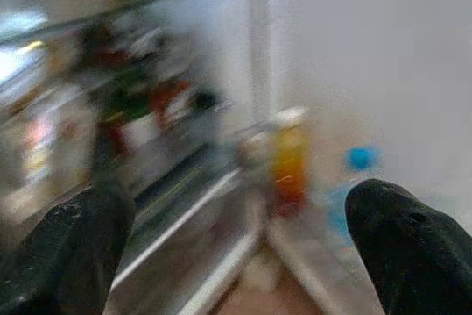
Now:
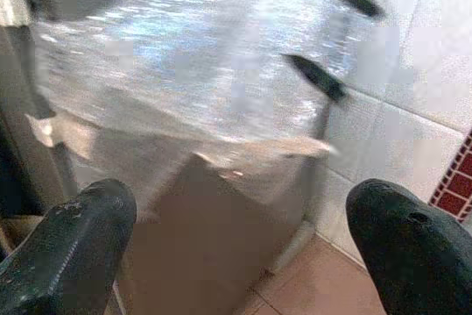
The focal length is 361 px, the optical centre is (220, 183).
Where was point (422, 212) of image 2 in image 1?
on the gripper
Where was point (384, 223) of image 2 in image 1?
on the gripper
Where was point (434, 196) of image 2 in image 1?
hidden
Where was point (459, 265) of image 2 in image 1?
on the gripper
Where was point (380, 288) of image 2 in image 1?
on the gripper
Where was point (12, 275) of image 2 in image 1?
on the gripper
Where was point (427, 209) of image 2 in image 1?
on the gripper
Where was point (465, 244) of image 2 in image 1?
on the gripper
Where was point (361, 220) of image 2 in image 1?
on the gripper
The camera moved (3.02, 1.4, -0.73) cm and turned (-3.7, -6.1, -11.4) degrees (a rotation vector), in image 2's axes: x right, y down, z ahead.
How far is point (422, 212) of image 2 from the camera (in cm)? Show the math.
In image 1: it moves with the camera, so can't triangulate
Estimated depth ~ 7.6 cm
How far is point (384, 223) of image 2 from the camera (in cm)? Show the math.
In image 1: it moves with the camera, so can't triangulate
Estimated depth ~ 8.4 cm
